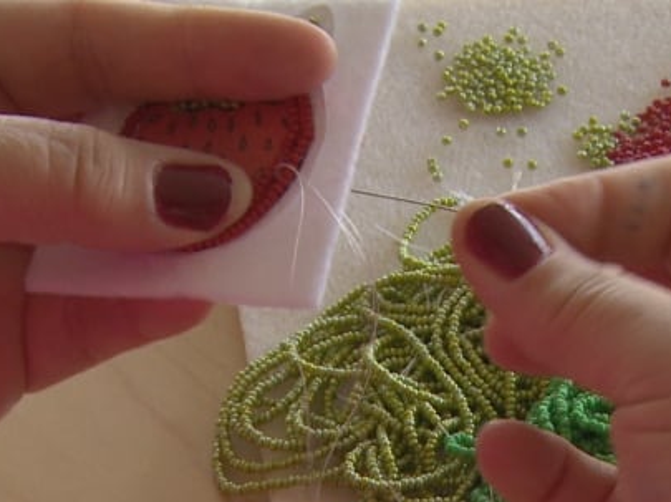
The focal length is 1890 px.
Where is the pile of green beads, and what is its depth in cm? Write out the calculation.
Position in the image: (376, 401)
Edges: (224, 491), (482, 315)
Size in the image = sqrt((482 - 224)^2 + (491 - 315)^2) = 312 px
Actual size: about 8.1 cm
Depth = focal length * actual size / size in the image = 1890 * 8.1 / 312 = 49.1 cm
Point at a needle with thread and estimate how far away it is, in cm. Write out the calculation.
Position in the image: (401, 199)
Edges: (350, 189), (456, 209)
Size in the image = sqrt((456 - 350)^2 + (209 - 189)^2) = 108 px
Actual size: about 3.0 cm
Depth = focal length * actual size / size in the image = 1890 * 3.0 / 108 = 52.5 cm
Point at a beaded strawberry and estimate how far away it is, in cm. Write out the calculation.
Position in the image: (237, 143)
Edges: (130, 115), (304, 161)
Size in the image = sqrt((304 - 130)^2 + (161 - 115)^2) = 180 px
Actual size: about 4.0 cm
Depth = focal length * actual size / size in the image = 1890 * 4.0 / 180 = 42.0 cm
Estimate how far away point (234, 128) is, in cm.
42.3
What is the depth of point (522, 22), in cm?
57.2
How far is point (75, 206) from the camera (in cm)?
40.2
